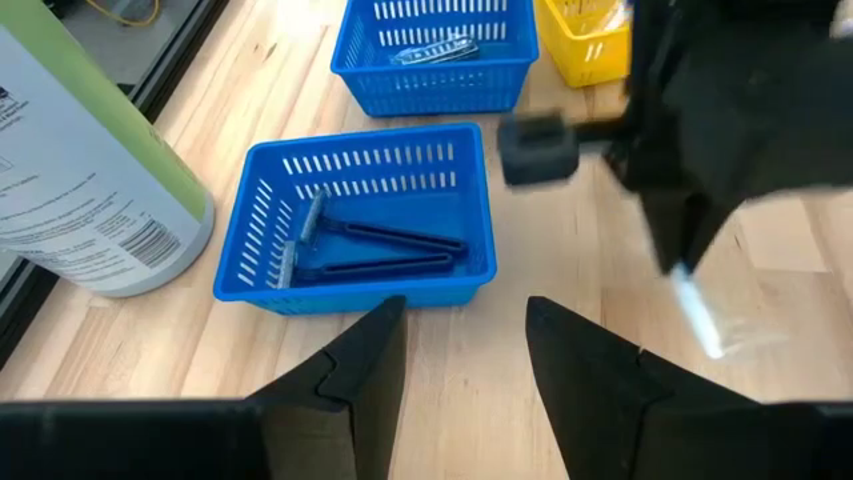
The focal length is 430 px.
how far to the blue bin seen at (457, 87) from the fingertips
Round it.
about 26 centimetres
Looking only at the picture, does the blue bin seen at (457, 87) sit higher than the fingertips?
yes
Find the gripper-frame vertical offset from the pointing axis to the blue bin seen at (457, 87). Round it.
6 centimetres up
